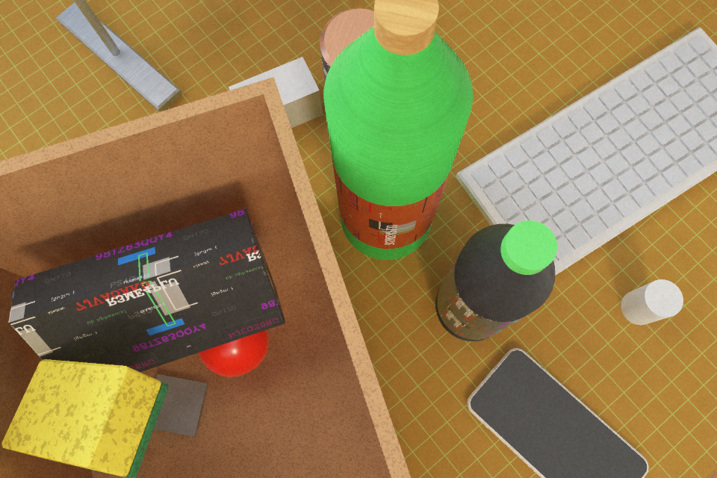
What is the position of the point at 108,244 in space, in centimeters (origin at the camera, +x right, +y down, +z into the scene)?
(-21.0, 0.5, 50.7)

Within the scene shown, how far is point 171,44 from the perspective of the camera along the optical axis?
0.63m

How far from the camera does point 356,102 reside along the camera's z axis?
32.7 centimetres

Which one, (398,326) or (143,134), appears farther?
(398,326)

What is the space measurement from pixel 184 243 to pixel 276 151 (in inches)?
3.76

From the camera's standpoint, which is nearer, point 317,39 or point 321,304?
point 321,304

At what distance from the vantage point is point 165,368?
0.54 metres

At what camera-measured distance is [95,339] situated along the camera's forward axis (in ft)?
1.40

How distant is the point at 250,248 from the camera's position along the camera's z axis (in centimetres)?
41.3

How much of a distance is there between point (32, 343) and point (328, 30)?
324mm

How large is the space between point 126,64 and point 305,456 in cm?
42.3

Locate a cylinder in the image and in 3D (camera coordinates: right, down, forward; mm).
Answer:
[652,302], at (245, 53, 503)

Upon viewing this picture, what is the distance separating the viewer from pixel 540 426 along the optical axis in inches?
20.32

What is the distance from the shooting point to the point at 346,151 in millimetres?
358

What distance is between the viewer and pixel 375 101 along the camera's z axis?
1.044 ft

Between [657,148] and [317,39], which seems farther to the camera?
[317,39]

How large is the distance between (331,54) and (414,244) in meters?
0.18

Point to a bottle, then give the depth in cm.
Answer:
[497,279], 38.0 cm

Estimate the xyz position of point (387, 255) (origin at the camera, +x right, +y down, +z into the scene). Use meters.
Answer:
(0.026, 0.015, 0.549)
